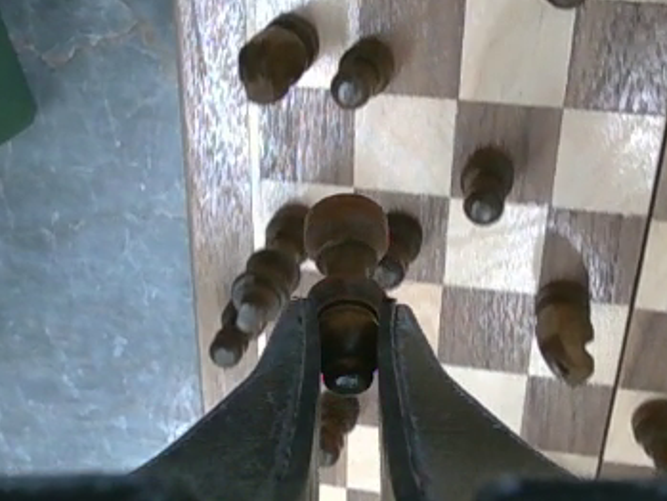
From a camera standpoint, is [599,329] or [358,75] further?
[599,329]

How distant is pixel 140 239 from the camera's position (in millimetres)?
310

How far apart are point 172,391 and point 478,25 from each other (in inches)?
7.79

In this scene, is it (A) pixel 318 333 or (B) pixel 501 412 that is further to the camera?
(B) pixel 501 412

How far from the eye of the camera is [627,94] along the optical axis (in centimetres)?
22.3

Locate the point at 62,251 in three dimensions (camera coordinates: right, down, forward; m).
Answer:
(-0.104, 0.000, 0.320)

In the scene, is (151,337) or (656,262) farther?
(151,337)

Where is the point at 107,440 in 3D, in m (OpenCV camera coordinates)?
(-0.097, 0.082, 0.362)

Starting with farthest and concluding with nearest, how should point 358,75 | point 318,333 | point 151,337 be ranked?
point 151,337
point 358,75
point 318,333

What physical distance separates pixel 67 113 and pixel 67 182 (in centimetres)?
2.7

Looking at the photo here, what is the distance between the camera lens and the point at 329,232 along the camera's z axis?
0.16 m

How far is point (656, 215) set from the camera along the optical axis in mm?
237

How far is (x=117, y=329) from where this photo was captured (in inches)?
13.08

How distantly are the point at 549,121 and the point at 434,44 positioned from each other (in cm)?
3.9

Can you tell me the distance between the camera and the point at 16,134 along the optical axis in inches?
11.00

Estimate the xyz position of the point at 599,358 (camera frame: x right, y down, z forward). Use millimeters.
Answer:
(86, 35, 263)

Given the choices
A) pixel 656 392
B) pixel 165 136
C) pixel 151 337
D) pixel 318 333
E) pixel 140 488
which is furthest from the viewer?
pixel 151 337

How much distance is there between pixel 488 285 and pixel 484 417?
0.560 feet

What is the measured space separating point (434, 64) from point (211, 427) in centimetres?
16.3

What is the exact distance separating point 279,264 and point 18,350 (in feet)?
0.55

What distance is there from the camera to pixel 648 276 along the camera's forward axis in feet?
0.81

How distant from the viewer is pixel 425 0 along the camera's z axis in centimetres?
22.3

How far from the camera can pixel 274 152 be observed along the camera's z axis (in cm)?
25.4
